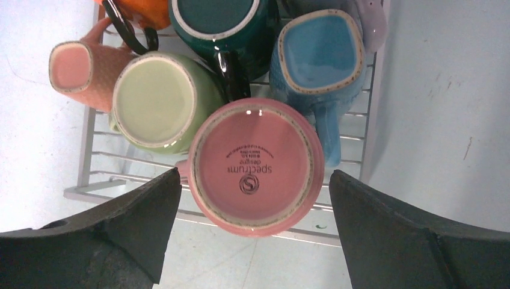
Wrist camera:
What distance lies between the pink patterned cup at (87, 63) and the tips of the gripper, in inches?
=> About 6.7 in
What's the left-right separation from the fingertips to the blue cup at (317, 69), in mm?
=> Right by 40 mm
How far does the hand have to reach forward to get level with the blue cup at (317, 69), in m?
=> About 0.058 m
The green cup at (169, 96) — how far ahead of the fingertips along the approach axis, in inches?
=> About 2.8 in
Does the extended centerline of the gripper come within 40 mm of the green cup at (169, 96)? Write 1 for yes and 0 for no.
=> 0
